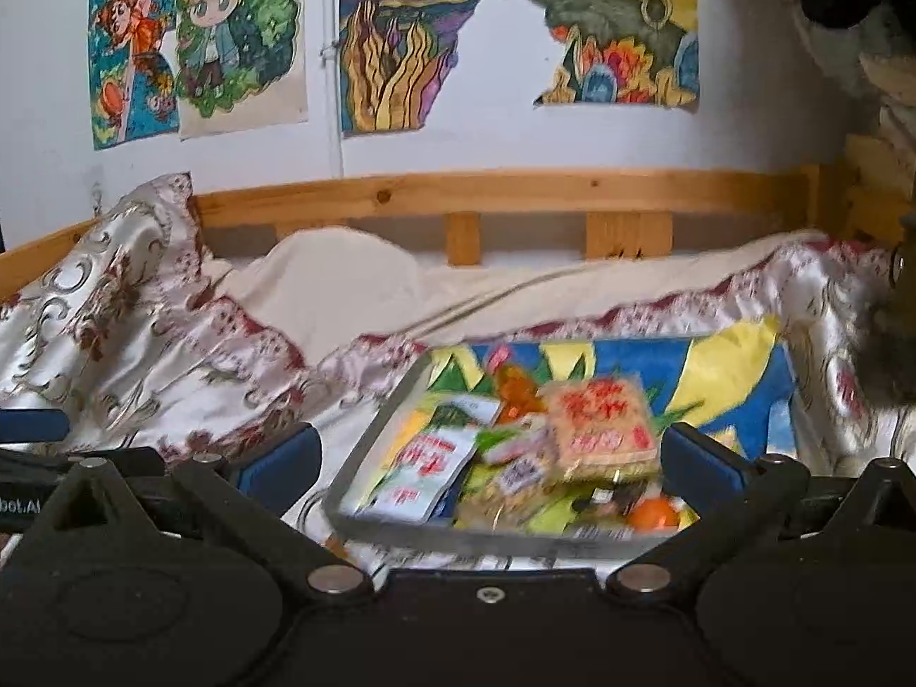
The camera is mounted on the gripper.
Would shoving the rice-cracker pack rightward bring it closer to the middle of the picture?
no
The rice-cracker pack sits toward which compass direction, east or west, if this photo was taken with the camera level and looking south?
west
